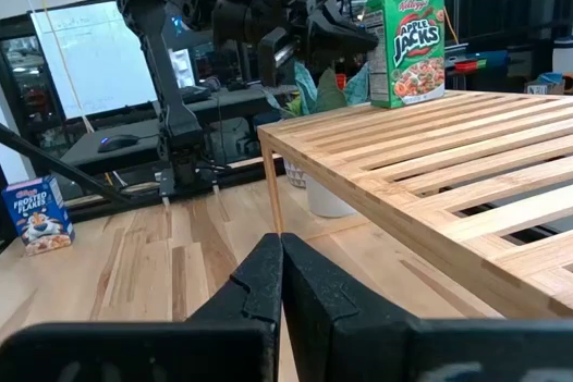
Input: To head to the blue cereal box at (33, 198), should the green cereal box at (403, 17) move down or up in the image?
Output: Down.
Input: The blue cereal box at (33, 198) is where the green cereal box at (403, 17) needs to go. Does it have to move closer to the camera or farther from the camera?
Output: Farther.
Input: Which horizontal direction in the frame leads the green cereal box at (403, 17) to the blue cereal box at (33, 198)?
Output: Left.
